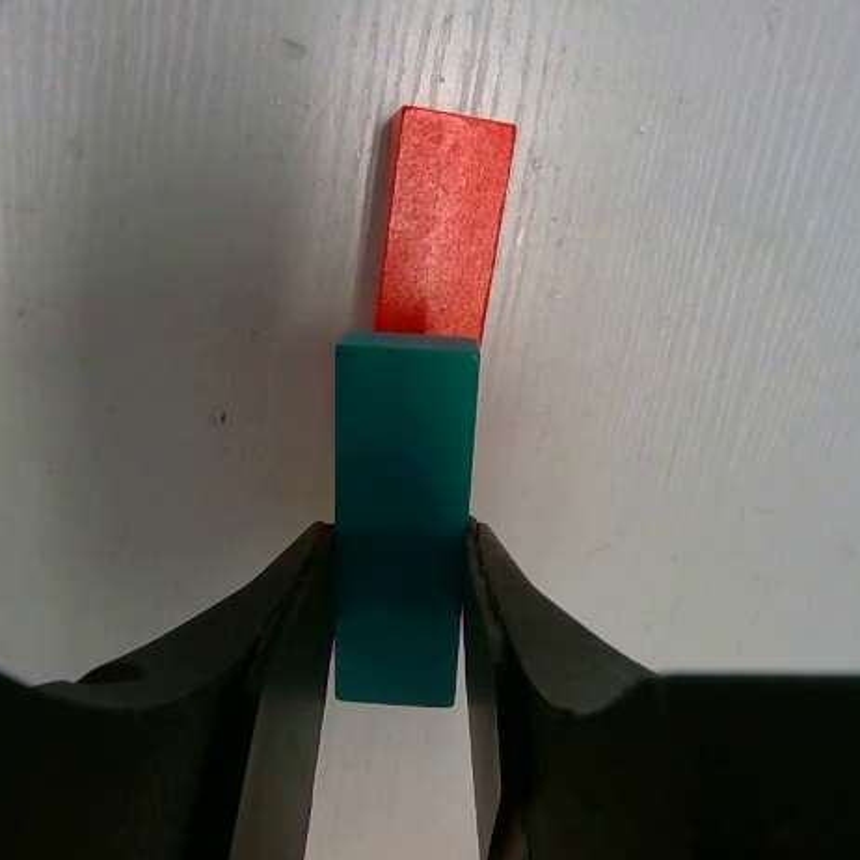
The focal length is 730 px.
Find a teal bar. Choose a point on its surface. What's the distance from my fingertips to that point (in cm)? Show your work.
Where the fingertips would meet: at (401, 539), depth ≈ 14.9 cm
Teal bar: at (404, 386), depth ≈ 12.8 cm
Forward = object depth − fingertip depth = 12.8 − 14.9 = -2.1 cm
Right of the fingertips ≈ 0.1 cm
Down from the fingertips ≈ -2.9 cm
Straight-line distance = √(forward² + right² + down²) = √((-2.1)² + 0.1² + (-2.9)²) = 3.6 cm
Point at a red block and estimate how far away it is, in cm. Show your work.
Pixel: (451, 181)
Opposite edges: (389, 217), (498, 233)
Apparent span = √((498 − 389)² + (233 − 217)²) = 110 px
Actual span ≈ 2.4 cm
Distance = focal length × actual span / apparent span = 730 × 2.4 / 110 = 15.9 cm
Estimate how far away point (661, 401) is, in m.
0.206
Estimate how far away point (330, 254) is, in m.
0.181
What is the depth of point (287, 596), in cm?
10.3
